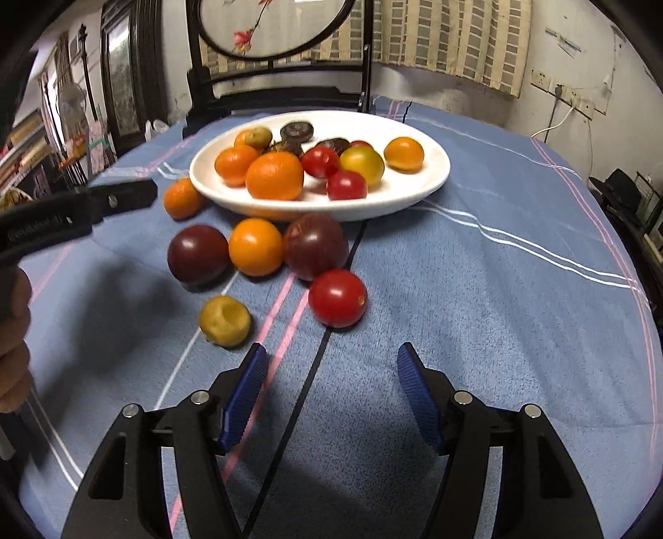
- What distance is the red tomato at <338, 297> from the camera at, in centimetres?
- About 12.3 centimetres.
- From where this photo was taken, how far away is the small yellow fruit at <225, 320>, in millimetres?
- I'd estimate 118 millimetres.
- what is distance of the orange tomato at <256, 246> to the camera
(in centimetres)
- The camera is 14.3 centimetres from the orange tomato at <256, 246>.
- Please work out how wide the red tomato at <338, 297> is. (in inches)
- 1.2 inches
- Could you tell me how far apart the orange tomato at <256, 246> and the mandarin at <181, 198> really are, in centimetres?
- Close to 11.3 centimetres.
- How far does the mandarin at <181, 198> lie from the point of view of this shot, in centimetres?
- It's roughly 18.8 centimetres from the lens.
